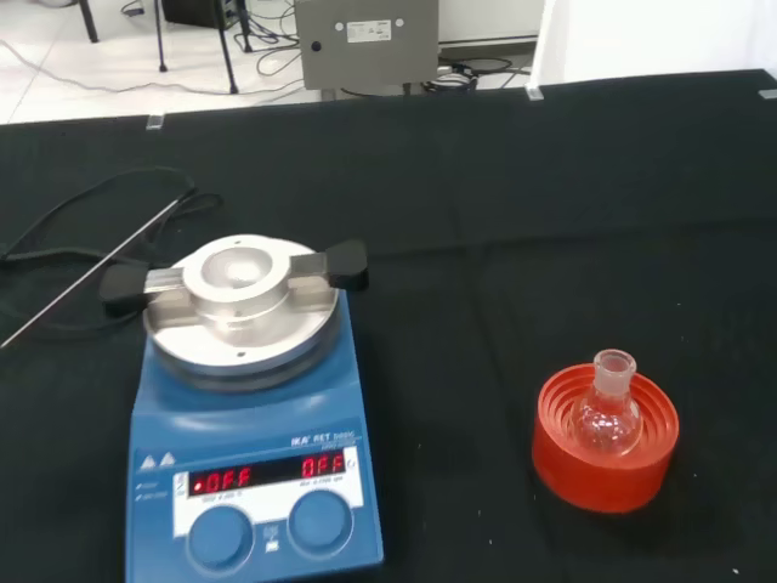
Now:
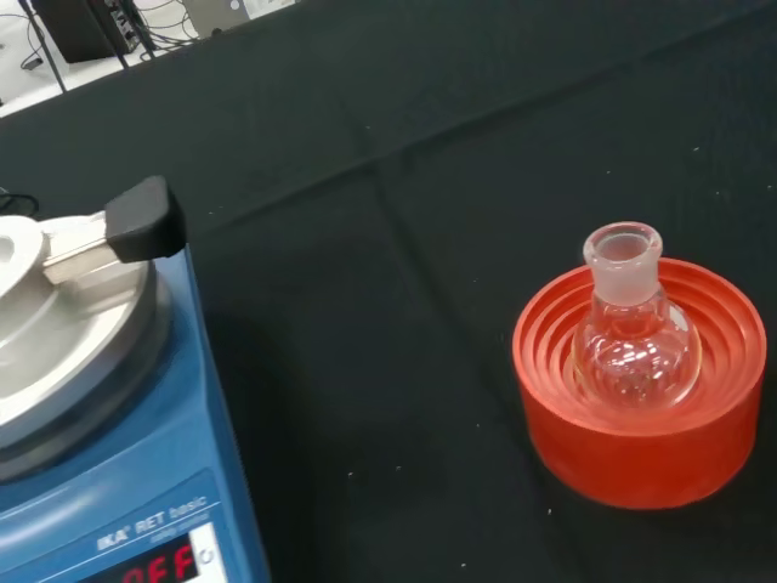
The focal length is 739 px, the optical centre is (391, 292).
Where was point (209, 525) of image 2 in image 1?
[354, 448]
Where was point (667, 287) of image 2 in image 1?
[632, 389]
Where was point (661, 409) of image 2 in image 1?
[611, 456]
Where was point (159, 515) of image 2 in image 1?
[327, 435]
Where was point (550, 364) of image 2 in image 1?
[556, 415]
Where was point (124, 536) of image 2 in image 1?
[306, 441]
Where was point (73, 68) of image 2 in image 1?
[171, 27]
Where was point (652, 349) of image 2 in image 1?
[615, 422]
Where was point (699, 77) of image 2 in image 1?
[696, 254]
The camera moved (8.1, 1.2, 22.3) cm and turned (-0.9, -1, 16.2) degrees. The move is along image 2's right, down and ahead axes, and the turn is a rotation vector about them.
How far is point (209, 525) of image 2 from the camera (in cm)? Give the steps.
Same point in image 1: (354, 448)
Lens distortion: small
Without the rotation = (354, 448) rotated by (0.9, 1, -16.2) degrees = (410, 438)
Parallax in x = 410 - 209 = 201 px
Pixels from centre = 410 - 391 = 19 px
Depth = (focal length × move right - pixels from centre × move ahead) / parallax = (739 × 8.1 - 19 × 22.3) / 201 = (5985.9 - 423.7) / 201 = 5562.2 / 201 = 27.7 cm
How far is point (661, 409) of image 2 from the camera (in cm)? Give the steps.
Same point in image 1: (611, 456)
Lens distortion: small
Without the rotation = (611, 456) rotated by (0.9, 1, -16.2) degrees = (660, 375)
Parallax in y = 375 - 409 = -34 px
Pixels from centre = 375 - 292 = 83 px
Depth = (focal length × move down - pixels from centre × move ahead) / parallax = (739 × 1.2 - 83 × 22.3) / (-34) = (886.8 - 1850.9) / (-34) = -964.1 / (-34) = 28.4 cm
